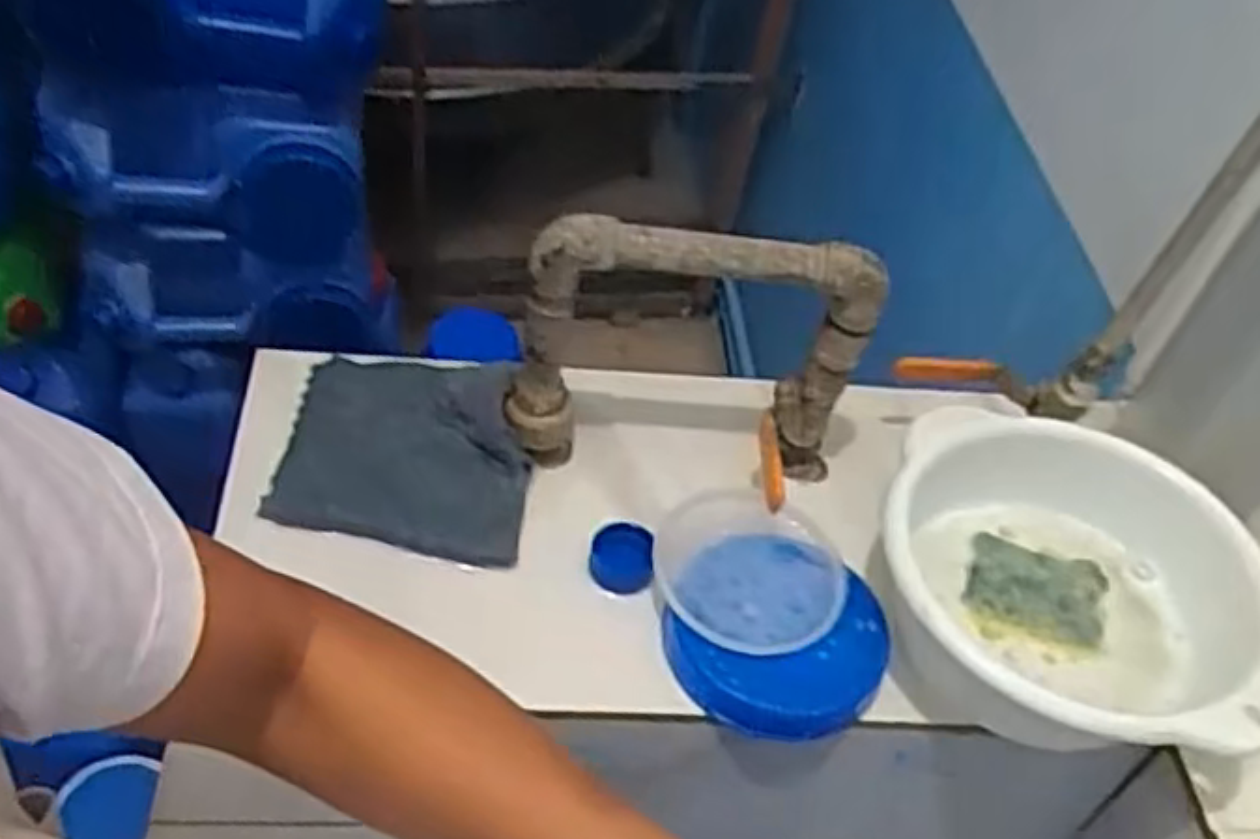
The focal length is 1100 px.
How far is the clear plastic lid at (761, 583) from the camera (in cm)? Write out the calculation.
Edge pixels: (654, 574), (846, 574)
Real span: about 10.9 cm
Apparent span = 846 - 654 = 192 px
Distance from the camera = focal length * real span / apparent span = 1100 * 10.9 / 192 = 62.4 cm
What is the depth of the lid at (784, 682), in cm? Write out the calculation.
Edge pixels: (675, 678), (889, 633)
Real span: about 12.1 cm
Apparent span = sqrt((889 - 675)^2 + (678 - 633)^2) = 219 px
Distance from the camera = focal length * real span / apparent span = 1100 * 12.1 / 219 = 60.8 cm
